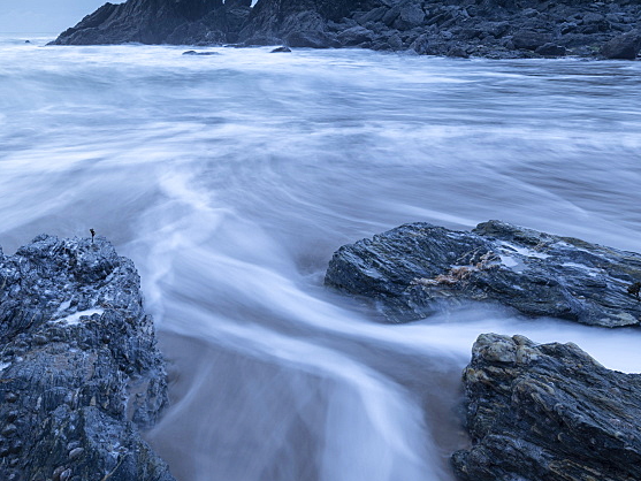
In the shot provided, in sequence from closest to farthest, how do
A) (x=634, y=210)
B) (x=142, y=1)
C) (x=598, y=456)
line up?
(x=598, y=456) < (x=634, y=210) < (x=142, y=1)

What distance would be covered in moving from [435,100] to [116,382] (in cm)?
1289

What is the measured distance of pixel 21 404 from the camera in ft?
7.68

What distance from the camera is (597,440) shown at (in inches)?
79.8

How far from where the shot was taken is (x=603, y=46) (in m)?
24.1

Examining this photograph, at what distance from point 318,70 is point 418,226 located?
764 inches

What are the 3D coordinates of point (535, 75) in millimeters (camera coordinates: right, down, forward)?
(7070, -5415, 18762)

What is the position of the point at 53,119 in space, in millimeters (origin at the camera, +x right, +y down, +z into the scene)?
(-5452, -2482, 11929)

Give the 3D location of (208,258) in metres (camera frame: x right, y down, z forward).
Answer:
(-0.92, 0.15, 4.76)

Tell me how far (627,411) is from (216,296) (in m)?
2.74

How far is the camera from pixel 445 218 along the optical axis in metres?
5.53

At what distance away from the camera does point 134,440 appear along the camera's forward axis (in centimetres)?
228

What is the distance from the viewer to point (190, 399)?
295 cm

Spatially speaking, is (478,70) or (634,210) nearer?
(634,210)

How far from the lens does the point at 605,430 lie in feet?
6.64

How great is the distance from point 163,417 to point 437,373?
55.3 inches

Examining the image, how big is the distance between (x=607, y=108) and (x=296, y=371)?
11532mm

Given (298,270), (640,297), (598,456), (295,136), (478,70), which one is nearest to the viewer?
(598,456)

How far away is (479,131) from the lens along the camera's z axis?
10.0 meters

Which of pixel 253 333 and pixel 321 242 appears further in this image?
pixel 321 242

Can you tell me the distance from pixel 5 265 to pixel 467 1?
4275cm

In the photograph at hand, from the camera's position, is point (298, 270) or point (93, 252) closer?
point (93, 252)

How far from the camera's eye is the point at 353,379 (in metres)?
3.10
